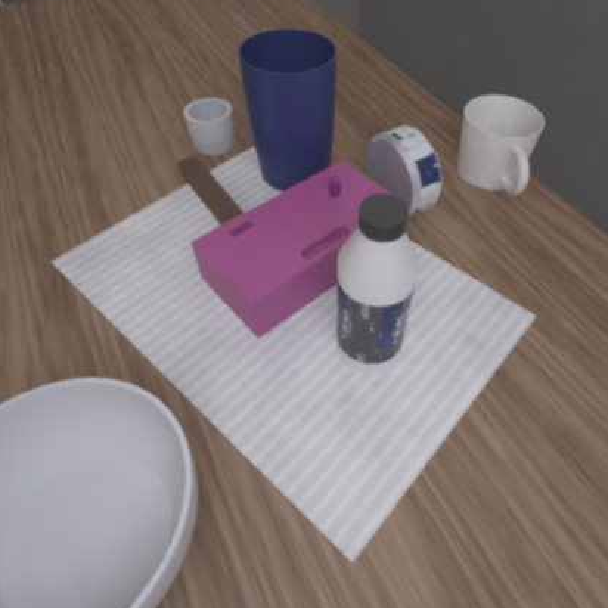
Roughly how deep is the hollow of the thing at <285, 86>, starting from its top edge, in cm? Around 13.3 centimeters
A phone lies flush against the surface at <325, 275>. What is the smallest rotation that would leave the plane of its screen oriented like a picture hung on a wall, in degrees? Around 0 deg
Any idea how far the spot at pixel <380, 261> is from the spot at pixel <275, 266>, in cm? Around 12.1 centimeters
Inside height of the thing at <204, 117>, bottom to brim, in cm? Around 4.1 centimeters
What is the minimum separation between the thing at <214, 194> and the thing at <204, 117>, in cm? Around 2.1 centimeters
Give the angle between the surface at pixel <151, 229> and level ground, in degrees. Around 0 deg
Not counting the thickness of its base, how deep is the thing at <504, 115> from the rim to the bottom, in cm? Around 6.4 centimeters
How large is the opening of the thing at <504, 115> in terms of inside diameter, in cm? Around 8.0 centimeters
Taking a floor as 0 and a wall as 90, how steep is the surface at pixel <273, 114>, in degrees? Around 88 deg
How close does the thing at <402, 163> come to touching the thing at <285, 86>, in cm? Around 3.9 centimeters
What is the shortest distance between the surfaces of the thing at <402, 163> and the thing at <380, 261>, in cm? Around 11.1 centimeters
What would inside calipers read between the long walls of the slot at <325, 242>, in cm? Around 1.2 centimeters
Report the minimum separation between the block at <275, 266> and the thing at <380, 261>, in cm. Around 3.8 centimeters
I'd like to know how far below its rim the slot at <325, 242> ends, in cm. Around 0.8 centimeters
